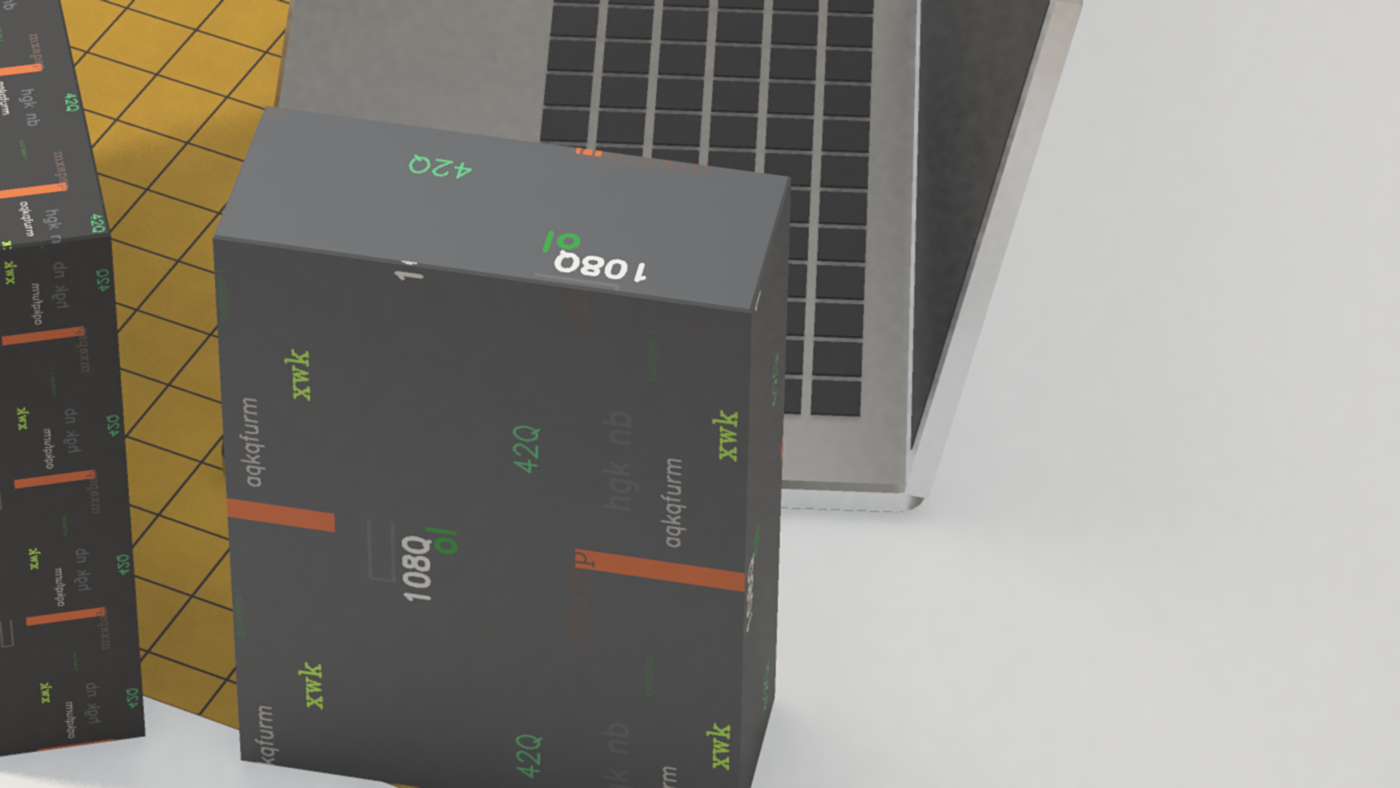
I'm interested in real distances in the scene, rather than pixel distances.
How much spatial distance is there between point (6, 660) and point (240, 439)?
0.386 ft

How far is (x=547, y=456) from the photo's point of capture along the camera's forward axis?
5.496ft

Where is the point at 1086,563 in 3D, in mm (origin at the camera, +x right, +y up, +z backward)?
(122, -53, -1855)

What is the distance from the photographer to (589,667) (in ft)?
5.668

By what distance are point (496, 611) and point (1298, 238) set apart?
0.382 meters

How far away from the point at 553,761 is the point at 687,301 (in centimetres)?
19.1

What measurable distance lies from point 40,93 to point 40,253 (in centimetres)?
6.7

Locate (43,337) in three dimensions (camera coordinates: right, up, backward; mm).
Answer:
(-187, 16, -1677)

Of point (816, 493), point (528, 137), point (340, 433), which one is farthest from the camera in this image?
point (528, 137)

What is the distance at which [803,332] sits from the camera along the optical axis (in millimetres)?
1915

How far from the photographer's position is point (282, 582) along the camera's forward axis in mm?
1729

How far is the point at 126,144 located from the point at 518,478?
366 millimetres

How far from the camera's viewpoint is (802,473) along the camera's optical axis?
6.121 ft

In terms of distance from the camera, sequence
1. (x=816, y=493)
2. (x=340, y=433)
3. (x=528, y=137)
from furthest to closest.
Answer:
(x=528, y=137)
(x=816, y=493)
(x=340, y=433)

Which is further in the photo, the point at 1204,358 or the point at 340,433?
the point at 1204,358

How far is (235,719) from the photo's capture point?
1.797 meters

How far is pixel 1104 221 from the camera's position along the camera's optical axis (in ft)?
6.497

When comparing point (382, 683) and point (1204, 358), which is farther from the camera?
point (1204, 358)

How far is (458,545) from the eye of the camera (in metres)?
1.705

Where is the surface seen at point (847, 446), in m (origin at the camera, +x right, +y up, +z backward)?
(0.047, -0.017, -1.876)

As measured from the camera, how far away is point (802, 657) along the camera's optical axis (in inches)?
71.72

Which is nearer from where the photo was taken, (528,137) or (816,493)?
(816,493)

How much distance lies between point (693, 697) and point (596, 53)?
362mm
